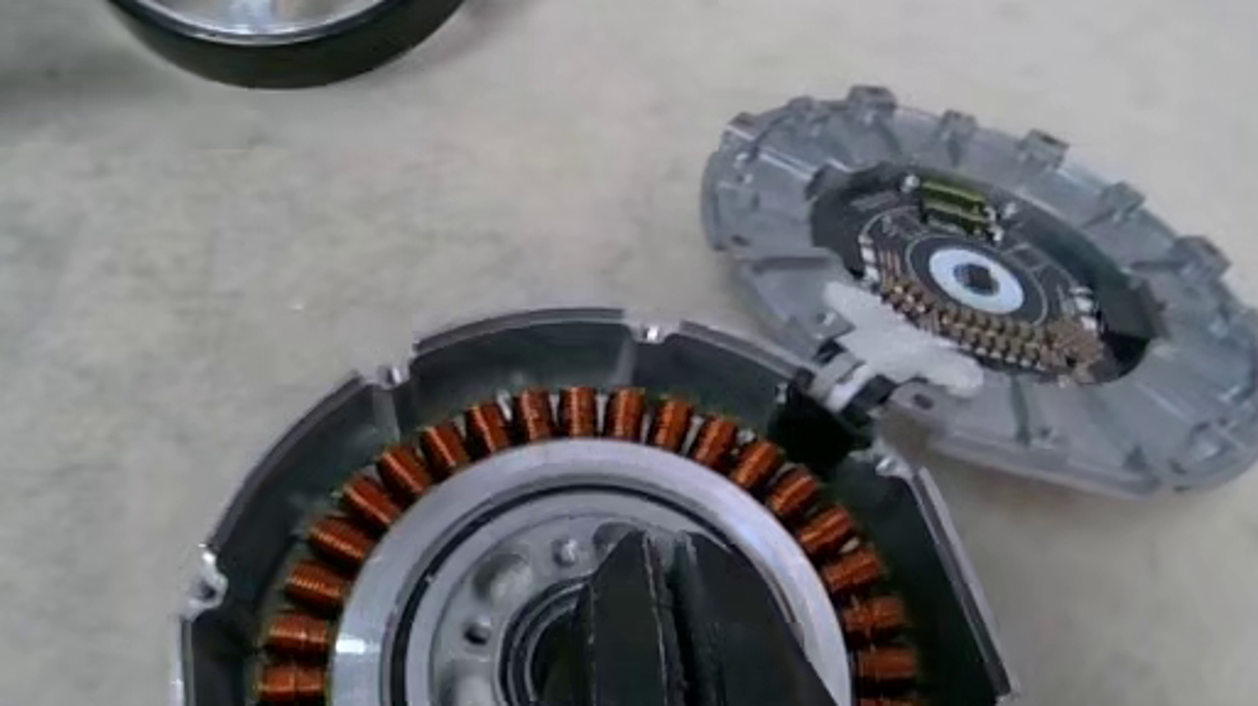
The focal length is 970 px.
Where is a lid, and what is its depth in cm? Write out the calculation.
Location: (1134, 383)
Edge pixels: (736, 119), (1250, 462)
Size in pixels = sqrt((1250 - 736)^2 + (462 - 119)^2) = 618 px
Real size: about 9.1 cm
Distance from the camera = focal length * real size / size in pixels = 970 * 9.1 / 618 = 14.3 cm
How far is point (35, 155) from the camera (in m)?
0.172
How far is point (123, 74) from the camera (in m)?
0.183
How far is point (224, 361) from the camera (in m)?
0.154
